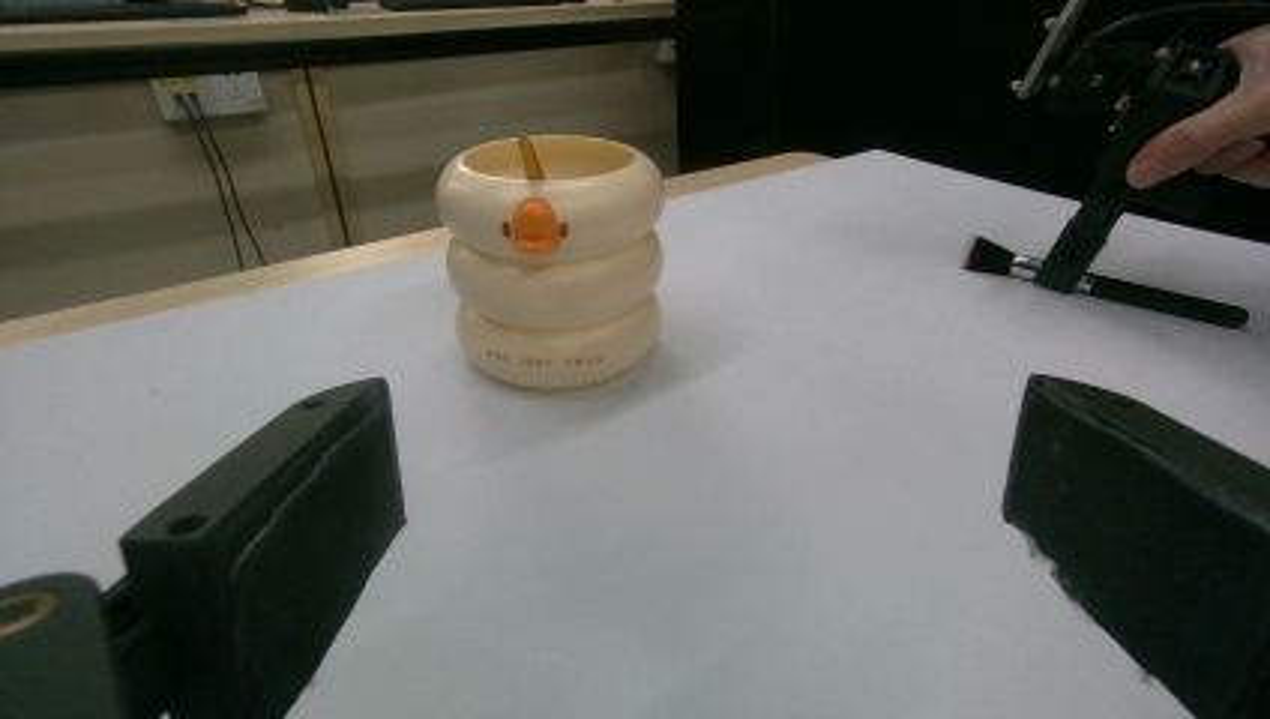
how wide would u say the cream ringed holder is
Answer: 9.6 cm
